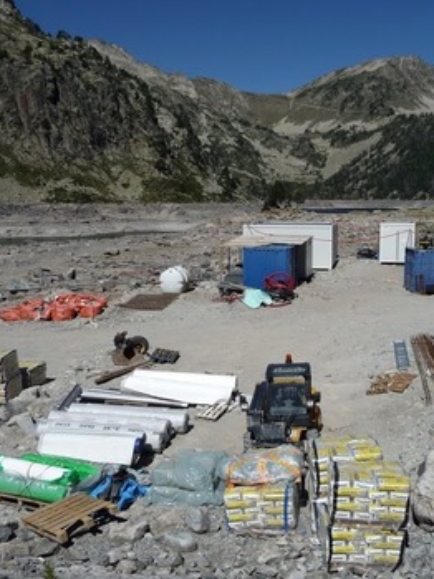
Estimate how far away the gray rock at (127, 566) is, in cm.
812.5
